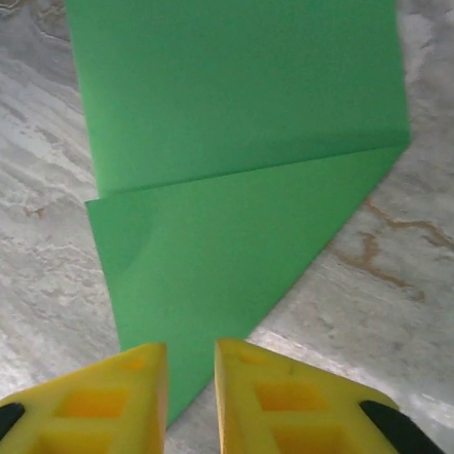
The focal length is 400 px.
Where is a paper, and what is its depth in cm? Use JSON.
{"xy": [241, 81], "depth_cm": 12.5}
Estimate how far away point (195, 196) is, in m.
0.132
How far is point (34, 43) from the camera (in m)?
0.165
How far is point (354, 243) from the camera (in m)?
0.113
